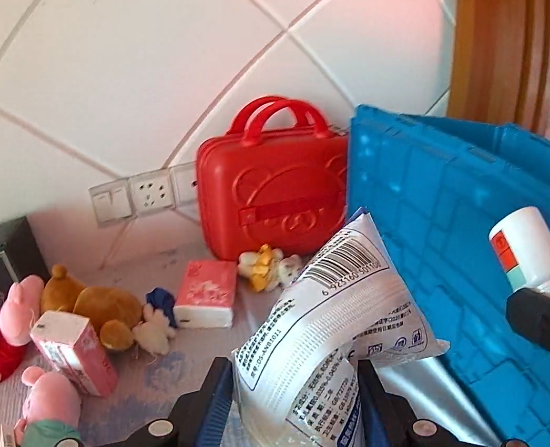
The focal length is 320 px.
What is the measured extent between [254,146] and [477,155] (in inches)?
12.11

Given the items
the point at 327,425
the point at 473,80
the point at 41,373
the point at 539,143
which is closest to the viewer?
the point at 327,425

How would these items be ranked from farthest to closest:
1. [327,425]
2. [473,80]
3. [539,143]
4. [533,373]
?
[473,80]
[539,143]
[533,373]
[327,425]

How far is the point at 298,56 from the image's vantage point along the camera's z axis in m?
0.566

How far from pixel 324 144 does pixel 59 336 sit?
459 millimetres

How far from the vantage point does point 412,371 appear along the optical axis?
1.213 ft

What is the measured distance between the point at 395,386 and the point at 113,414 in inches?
14.64

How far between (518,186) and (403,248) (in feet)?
0.595

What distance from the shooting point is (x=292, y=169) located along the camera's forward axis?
0.491m

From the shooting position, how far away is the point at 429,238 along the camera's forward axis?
0.325 metres

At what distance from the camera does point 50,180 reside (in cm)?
47.1

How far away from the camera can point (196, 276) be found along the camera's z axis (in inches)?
19.01

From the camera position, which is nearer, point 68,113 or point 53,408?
point 53,408

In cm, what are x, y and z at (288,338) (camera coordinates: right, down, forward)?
(0.4, 3.7, 10.0)

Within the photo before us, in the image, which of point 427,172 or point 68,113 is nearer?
point 427,172

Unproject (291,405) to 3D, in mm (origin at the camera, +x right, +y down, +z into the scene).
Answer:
(5, 56, 88)

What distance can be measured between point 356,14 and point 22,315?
0.787 metres

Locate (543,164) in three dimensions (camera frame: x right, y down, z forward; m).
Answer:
(0.490, -0.138, 0.441)

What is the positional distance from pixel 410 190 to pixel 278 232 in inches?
9.59

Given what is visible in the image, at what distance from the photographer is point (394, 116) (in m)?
0.361

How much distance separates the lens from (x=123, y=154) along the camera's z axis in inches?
20.46

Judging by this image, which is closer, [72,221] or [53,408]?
[53,408]

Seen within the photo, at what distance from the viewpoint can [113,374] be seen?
360 millimetres
